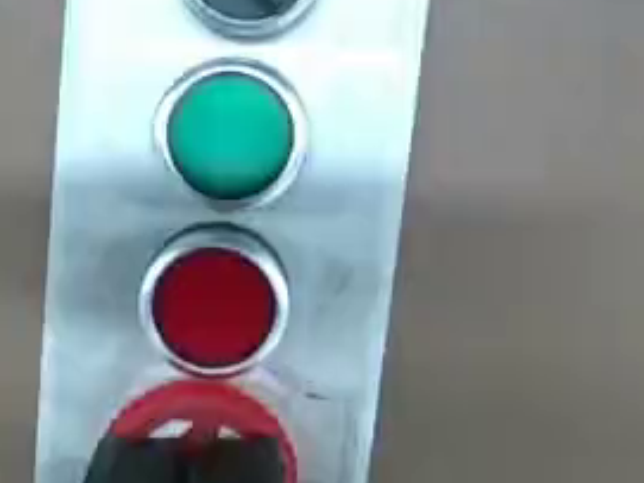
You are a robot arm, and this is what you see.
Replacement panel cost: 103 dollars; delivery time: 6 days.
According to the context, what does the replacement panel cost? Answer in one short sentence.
The replacement panel costs 103 dollars.
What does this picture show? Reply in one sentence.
A silvery control panel with round buttons in a vertical line is seen against a plain brownish background, with dark gripper tips at the bottom edge.
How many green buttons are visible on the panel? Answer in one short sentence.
There is one green button.
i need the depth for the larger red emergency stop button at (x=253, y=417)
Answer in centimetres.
17.5
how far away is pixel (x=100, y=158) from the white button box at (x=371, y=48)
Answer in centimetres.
5.8
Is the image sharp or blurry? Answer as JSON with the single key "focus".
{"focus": "blurry"}
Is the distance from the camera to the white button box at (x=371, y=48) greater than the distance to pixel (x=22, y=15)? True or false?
False
